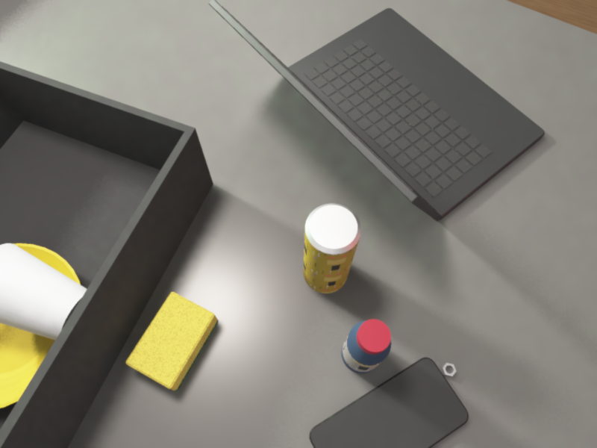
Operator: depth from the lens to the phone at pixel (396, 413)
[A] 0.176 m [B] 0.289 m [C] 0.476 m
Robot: C
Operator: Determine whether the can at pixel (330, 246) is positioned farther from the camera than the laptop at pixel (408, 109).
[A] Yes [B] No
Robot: B
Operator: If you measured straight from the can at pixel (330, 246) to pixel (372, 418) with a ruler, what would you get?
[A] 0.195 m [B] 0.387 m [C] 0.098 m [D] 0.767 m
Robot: A
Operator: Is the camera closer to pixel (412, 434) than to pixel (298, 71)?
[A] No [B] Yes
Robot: B
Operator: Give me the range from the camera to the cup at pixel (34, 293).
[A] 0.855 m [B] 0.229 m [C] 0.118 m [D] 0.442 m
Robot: D
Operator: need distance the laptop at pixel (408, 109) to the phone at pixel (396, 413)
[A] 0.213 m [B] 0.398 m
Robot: B
